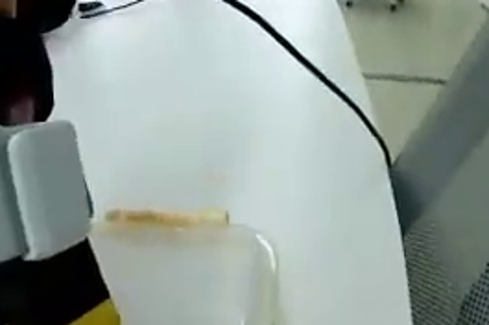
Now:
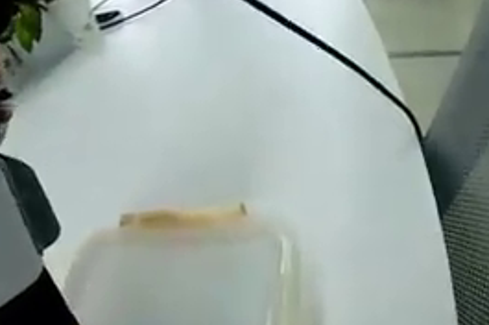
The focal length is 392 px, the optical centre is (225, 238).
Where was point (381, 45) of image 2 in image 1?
[357, 67]
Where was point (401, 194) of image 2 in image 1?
[369, 216]
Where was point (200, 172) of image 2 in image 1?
[178, 176]
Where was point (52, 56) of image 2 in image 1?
hidden
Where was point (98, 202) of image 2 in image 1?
hidden
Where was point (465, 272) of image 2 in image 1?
[422, 292]
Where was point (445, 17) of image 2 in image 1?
[418, 45]
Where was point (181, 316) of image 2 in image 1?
[157, 314]
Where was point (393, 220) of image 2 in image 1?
[361, 239]
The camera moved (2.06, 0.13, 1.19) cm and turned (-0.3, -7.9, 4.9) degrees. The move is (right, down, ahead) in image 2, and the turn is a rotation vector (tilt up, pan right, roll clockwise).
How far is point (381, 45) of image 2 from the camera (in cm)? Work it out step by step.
Match in image 1: (357, 67)
Lens distortion: too large to triangulate
Depth by eye ≈ 35.2 cm
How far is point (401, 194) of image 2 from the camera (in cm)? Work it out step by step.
Match in image 1: (369, 216)
Lens distortion: too large to triangulate
Depth by eye ≈ 23.5 cm
